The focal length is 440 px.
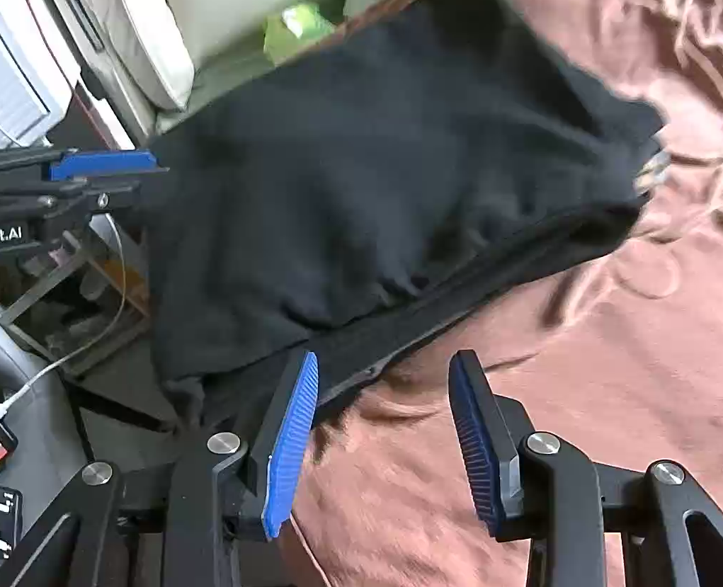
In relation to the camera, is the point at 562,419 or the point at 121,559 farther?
the point at 562,419

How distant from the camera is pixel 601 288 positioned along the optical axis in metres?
0.273

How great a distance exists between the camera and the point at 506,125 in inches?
9.23

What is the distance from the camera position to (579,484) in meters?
0.062

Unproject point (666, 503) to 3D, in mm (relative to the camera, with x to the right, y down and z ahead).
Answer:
(49, 37, 55)

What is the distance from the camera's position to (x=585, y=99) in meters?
0.226

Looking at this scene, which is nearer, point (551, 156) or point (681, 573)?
point (681, 573)

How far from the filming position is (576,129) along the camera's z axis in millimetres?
225

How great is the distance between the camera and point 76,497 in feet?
0.201

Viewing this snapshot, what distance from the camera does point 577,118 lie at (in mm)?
226

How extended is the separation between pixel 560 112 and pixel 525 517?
0.240 m

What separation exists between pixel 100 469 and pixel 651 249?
33.7 cm

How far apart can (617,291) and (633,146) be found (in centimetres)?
10.2

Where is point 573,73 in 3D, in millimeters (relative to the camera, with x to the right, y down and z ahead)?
(135, -137, 235)

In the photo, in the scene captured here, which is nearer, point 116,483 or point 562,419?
point 116,483

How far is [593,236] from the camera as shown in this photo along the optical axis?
220mm

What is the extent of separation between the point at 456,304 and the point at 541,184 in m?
0.077

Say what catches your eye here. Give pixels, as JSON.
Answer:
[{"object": "garment", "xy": [389, 155]}]
